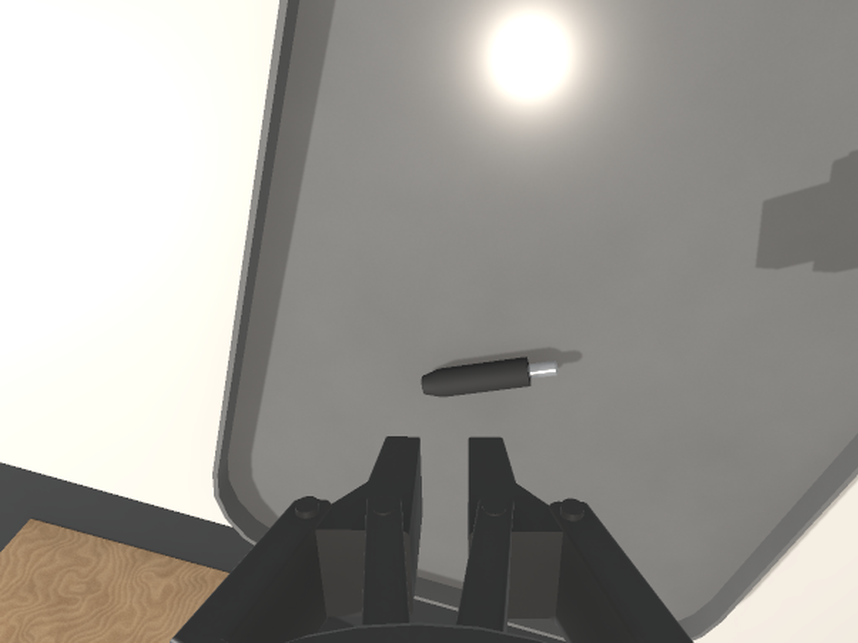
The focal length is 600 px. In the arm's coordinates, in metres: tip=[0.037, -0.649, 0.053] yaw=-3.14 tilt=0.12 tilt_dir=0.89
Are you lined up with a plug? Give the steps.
Plug: at (485, 377)
Where the gripper would land: (470, 302)
Gap right in the image: about 0.006 m
Gap up in the image: about -0.027 m
Image right, in the arm's axes = (cos(yaw), sin(yaw)) = (cos(-3.14), sin(-3.14)) = (-1.000, -0.002)
Image up, in the arm's axes = (-sin(yaw), cos(yaw)) = (0.002, -1.000)
Move = gap right * image right + gap up * image up = 0.006 * (-1.000, -0.002) + (-0.027) * (0.002, -1.000) = (-0.006, 0.027) m
New position = tip + move = (0.037, -0.649) + (-0.006, 0.027) = (0.031, -0.622) m
Length of the move = sqrt((-0.006)^2 + 0.027^2) = 0.028 m
Lined up (within 0.02 m)? 0.028 >= 0.02, so no
